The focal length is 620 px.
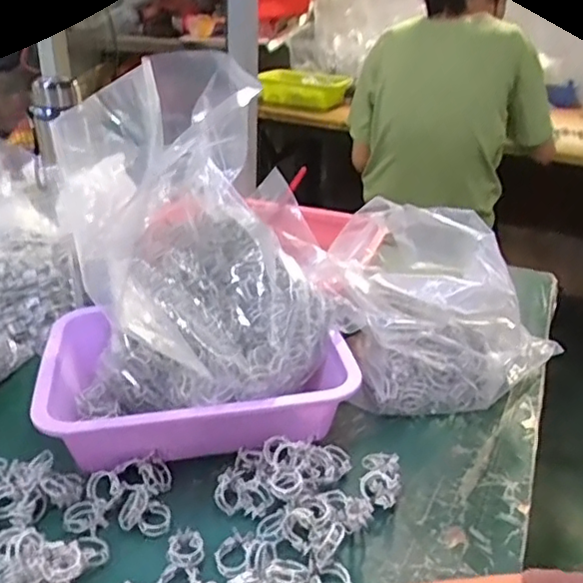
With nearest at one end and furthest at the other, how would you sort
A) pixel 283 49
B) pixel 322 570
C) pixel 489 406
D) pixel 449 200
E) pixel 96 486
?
pixel 322 570
pixel 96 486
pixel 489 406
pixel 449 200
pixel 283 49

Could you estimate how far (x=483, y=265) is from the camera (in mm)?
591

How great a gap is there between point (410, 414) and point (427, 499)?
105 mm

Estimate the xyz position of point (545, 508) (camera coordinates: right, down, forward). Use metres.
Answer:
(0.597, 0.510, 1.455)

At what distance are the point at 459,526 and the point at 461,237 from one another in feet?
0.897

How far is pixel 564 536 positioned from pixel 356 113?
1086mm

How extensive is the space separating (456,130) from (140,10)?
122.7 cm

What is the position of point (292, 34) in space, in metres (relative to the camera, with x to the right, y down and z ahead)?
(0.005, -0.789, 1.901)

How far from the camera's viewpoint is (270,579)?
399 mm

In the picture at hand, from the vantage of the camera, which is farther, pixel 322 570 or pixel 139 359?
pixel 139 359

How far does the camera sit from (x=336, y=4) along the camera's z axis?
180.9 centimetres

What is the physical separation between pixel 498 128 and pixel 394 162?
0.686 feet

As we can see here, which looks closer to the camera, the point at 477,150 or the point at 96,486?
the point at 96,486

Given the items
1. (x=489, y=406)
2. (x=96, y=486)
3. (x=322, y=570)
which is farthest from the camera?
(x=489, y=406)

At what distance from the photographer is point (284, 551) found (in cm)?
43.4

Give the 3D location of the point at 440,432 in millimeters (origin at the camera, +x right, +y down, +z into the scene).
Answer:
(136, 128, 563)

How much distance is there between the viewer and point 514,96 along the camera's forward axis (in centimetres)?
108.9

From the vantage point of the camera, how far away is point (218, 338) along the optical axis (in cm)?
53.0

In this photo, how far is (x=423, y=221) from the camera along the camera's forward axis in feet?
2.122

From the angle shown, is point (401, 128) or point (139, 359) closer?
point (139, 359)

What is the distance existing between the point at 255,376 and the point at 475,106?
0.844 m

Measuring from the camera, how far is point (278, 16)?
1.833 m

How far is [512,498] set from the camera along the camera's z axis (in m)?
0.493
